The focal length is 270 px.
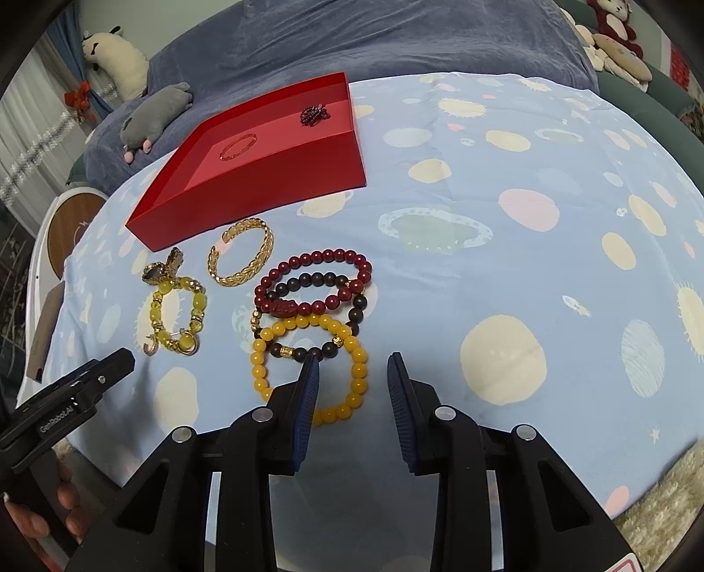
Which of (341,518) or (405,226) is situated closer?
(341,518)

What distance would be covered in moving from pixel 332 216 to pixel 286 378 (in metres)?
0.12

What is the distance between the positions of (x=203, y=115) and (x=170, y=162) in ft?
2.53

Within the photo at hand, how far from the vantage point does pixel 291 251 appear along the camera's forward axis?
18.5 cm

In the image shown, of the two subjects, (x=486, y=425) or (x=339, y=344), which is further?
(x=339, y=344)

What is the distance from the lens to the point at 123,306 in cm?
21.1

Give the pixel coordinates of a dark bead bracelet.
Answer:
(355, 315)

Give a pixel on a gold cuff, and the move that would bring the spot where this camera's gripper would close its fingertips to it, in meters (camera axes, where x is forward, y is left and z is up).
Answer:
(242,255), offset (0.067, 0.086, 0.068)

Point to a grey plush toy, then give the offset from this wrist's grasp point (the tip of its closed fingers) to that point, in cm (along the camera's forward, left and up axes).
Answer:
(154, 115), offset (61.7, 87.2, 82.7)

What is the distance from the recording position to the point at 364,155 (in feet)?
0.75

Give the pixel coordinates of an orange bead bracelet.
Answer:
(358, 370)

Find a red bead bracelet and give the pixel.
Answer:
[315,281]

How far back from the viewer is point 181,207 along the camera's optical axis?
0.19 meters

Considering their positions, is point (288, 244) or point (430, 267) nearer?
point (430, 267)

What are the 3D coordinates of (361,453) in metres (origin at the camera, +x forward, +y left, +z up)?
(0.111, -0.004, -0.073)

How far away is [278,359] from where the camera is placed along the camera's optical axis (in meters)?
0.15

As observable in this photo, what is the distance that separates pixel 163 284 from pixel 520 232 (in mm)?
283

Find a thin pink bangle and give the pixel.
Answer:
[237,148]

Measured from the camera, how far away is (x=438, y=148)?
0.21 meters

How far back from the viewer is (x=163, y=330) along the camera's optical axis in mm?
178

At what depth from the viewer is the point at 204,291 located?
18.7cm

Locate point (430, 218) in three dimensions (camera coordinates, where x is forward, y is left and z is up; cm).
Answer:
(17.2, -5.1, 5.2)

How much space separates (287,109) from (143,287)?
312 mm
